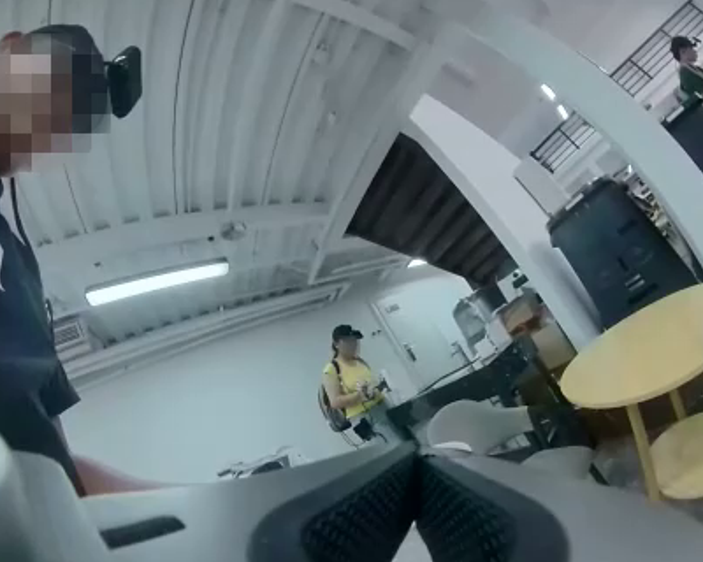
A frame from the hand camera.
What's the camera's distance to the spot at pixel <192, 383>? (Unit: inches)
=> 116.8
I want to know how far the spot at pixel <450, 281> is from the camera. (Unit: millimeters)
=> 5137
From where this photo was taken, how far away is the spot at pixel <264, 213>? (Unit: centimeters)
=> 236.9
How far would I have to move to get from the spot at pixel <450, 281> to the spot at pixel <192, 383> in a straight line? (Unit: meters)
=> 4.689
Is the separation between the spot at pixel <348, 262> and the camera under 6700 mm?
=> Yes.
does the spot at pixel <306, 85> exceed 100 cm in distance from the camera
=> Yes.
